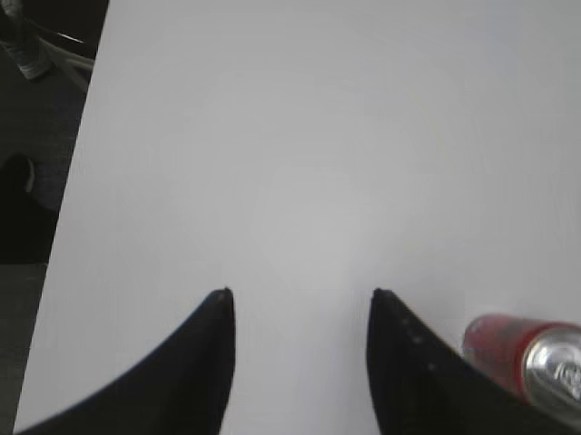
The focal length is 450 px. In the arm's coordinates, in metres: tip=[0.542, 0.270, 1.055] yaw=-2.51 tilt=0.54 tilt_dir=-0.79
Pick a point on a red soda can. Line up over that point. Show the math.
Red soda can: pixel (526, 358)
Spot straight below the gripper: (322, 294)
Gap right in the image ≈ 0.113 m
Gap up in the image ≈ -0.027 m
Image right, in the arm's axes = (cos(yaw), sin(yaw)) = (cos(-2.51), sin(-2.51)) = (-0.807, -0.590)
Image up, in the arm's axes = (-sin(yaw), cos(yaw)) = (0.590, -0.807)
Move = gap right · image right + gap up · image up = 0.113 · (-0.807, -0.590) + (-0.027) · (0.590, -0.807) = (-0.107, -0.045) m
Goal = tip + move = (0.542, 0.270) + (-0.107, -0.045) = (0.435, 0.225) m
Distance to move = √((-0.107)² + (-0.045)²) = 0.116 m
Lined up before the move (within 0.02 m)? 0.116 ≥ 0.02, so no
